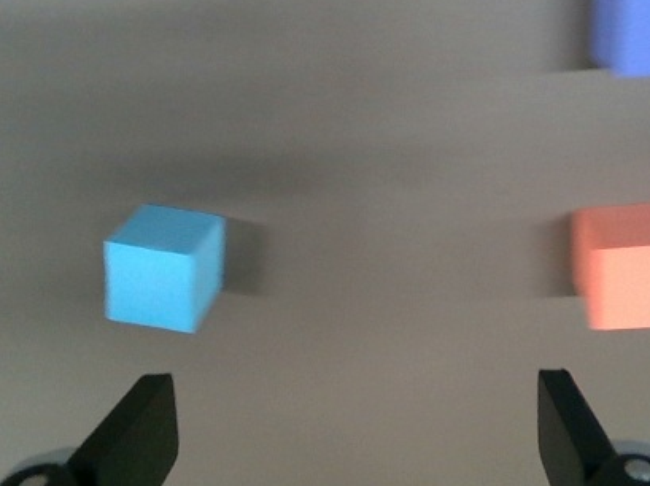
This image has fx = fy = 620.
Suppose the blue block @ (166, 269) leans over sideways onto the orange block @ (641, 266). Which side of the blue block @ (166, 269) should be propped, left or right, camera's view?
Right
To tow the orange block @ (641, 266) over to the blue block @ (166, 269), which way should the robot drag it, left or right?
Left
